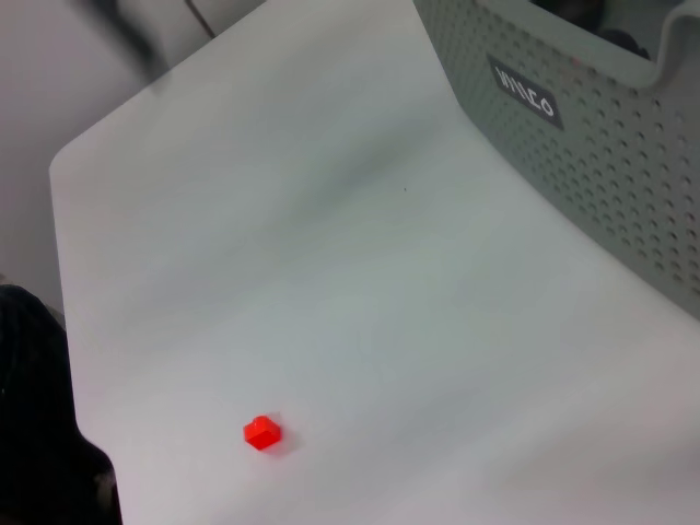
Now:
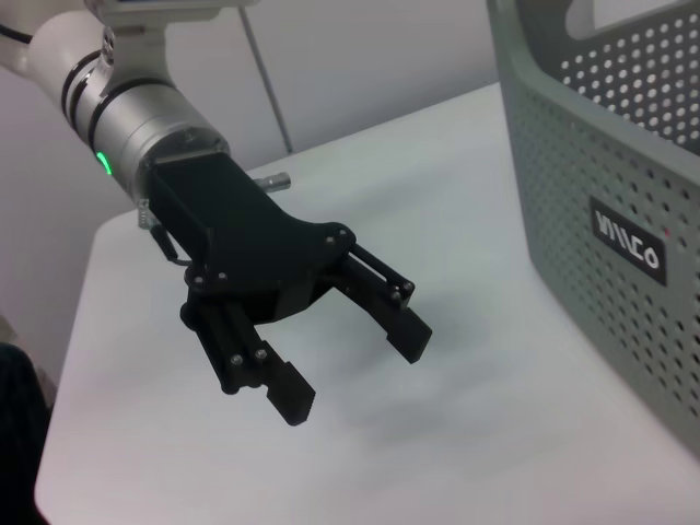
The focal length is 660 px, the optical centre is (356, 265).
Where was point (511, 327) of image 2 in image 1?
[452, 178]
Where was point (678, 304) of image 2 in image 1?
[576, 144]
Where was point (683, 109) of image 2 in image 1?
out of view
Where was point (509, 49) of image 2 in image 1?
out of view
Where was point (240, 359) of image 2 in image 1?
moved
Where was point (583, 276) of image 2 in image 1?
[501, 122]
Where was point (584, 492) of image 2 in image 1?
[533, 315]
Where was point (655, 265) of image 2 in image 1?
[551, 113]
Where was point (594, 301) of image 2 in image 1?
[515, 144]
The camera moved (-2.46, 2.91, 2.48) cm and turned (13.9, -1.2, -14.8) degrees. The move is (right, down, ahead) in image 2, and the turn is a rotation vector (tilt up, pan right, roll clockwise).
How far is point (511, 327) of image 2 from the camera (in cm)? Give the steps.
Same point in image 1: (452, 178)
Lens distortion: small
Corrected for the turn = (452, 178) rotated by (-13.9, 1.2, 14.8) degrees = (465, 367)
Parallax in x = 465 - 511 = -46 px
Pixels from centre = 465 - 356 = 109 px
Depth = (focal length * move right - pixels from centre * move ahead) / parallax = (660 * (-2.46) - 109 * 2.48) / (-46) = (-1623.6 - 270.32) / (-46) = -1893.92 / (-46) = 41.2 cm
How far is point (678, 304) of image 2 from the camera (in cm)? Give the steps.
Same point in image 1: (576, 144)
Lens distortion: small
Corrected for the turn = (576, 144) rotated by (-13.9, 1.2, 14.8) degrees = (593, 365)
Parallax in x = 593 - 678 = -85 px
Pixels from centre = 593 - 356 = 237 px
Depth = (focal length * move right - pixels from centre * move ahead) / parallax = (660 * (-2.46) - 237 * 2.48) / (-85) = (-1623.6 - 587.76) / (-85) = -2211.36 / (-85) = 26.0 cm
